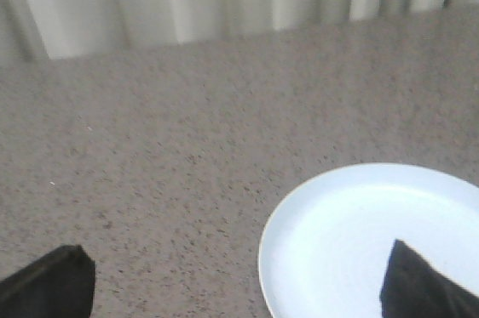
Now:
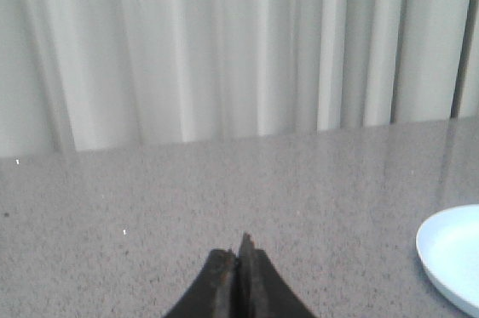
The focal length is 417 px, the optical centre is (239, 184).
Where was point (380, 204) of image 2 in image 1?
[434, 146]
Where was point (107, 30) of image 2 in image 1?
out of view
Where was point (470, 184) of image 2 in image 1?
out of view
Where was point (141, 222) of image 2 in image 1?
[131, 179]
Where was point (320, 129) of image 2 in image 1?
[352, 18]
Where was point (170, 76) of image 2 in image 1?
out of view
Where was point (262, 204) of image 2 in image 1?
[281, 148]
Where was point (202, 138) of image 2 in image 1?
[202, 38]
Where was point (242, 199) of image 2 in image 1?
[255, 140]
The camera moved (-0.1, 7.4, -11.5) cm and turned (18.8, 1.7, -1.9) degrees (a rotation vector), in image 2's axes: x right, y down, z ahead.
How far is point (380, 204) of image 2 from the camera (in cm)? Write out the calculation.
In image 1: (434, 146)
Lens distortion: small
Corrected for the turn = (434, 146) rotated by (-18.8, -1.7, 1.9) degrees = (423, 291)
Disparity in y = 291 − 204 = 87 px
Pixels from centre = 291 − 184 = 107 px
Depth = (focal length × move down − pixels from centre × move ahead) ÷ disparity = (417 × 7.4 − 107 × (-11.5)) ÷ 87 = (3085.8 − (-1230.5)) ÷ 87 = 4316.3 ÷ 87 = 49.6 cm
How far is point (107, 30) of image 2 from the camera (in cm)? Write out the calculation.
In image 1: out of view, so can't triangulate
Depth by eye ≈ 64.9 cm
